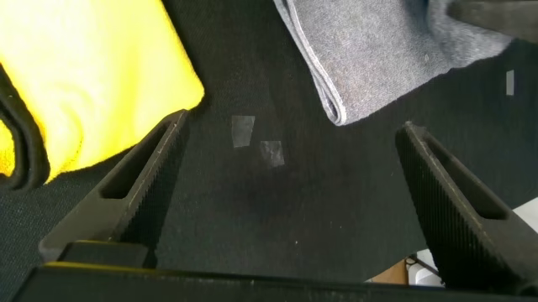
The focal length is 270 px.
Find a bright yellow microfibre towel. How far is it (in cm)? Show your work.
Position in the image: (96, 63)
Opposite edges: (20, 93), (174, 30)
Apparent span = sqrt((174 - 20)^2 + (93 - 30)^2) = 166 px
Real span: about 9.8 cm
Distance = focal length * real span / apparent span = 270 * 9.8 / 166 = 15.9 cm
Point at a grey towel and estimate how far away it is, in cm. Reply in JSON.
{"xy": [378, 45], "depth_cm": 26.6}
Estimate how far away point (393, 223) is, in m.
0.31
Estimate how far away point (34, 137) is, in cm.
15.1
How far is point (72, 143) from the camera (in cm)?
15.8
